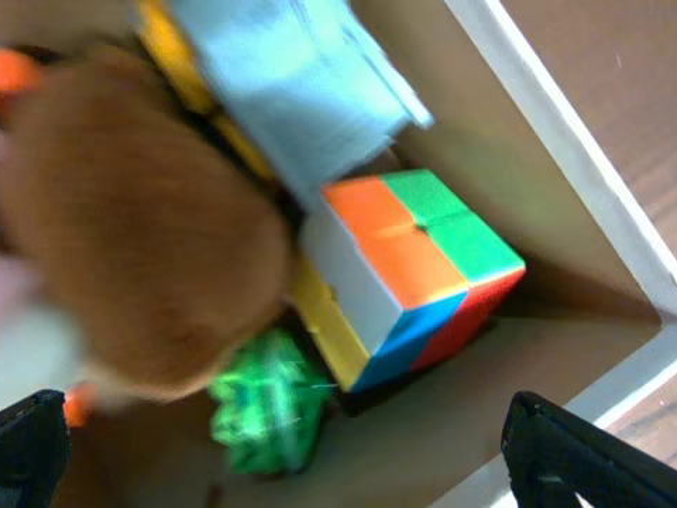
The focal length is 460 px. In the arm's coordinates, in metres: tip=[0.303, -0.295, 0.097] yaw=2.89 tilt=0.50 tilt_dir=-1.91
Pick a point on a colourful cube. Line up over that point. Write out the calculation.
Colourful cube: pixel (408, 275)
Spot straight below the gripper: (267, 366)
Gap right in the picture: about 0.039 m
Gap up in the picture: about 0.029 m
Picture right, in the arm's axes = (cos(yaw), sin(yaw)) = (cos(2.89), sin(2.89)) = (-0.969, 0.249)
Picture up, in the arm's axes = (-sin(yaw), cos(yaw)) = (-0.249, -0.969)
Move = gap right * picture right + gap up * picture up = 0.039 * (-0.969, 0.249) + 0.029 * (-0.249, -0.969) = (-0.045, -0.018) m
Goal = tip + move = (0.303, -0.295) + (-0.045, -0.018) = (0.258, -0.313) m
Distance to move = sqrt((-0.045)^2 + (-0.018)^2) = 0.048 m
Already lined up (within 0.02 m)? 0.048 >= 0.02, so no
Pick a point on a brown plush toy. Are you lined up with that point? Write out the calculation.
Brown plush toy: pixel (151, 234)
Spot straight below the gripper: (267, 366)
Gap right in the picture: about -0.030 m
Gap up in the picture: about 0.039 m
Picture right, in the arm's axes = (cos(yaw), sin(yaw)) = (cos(2.89), sin(2.89)) = (-0.969, 0.249)
Picture up, in the arm's axes = (-sin(yaw), cos(yaw)) = (-0.249, -0.969)
Move = gap right * picture right + gap up * picture up = -0.030 * (-0.969, 0.249) + 0.039 * (-0.249, -0.969) = (0.019, -0.045) m
Goal = tip + move = (0.303, -0.295) + (0.019, -0.045) = (0.322, -0.340) m
Distance to move = sqrt(0.019^2 + (-0.045)^2) = 0.049 m
Lined up (within 0.02 m)? 0.049 >= 0.02, so no
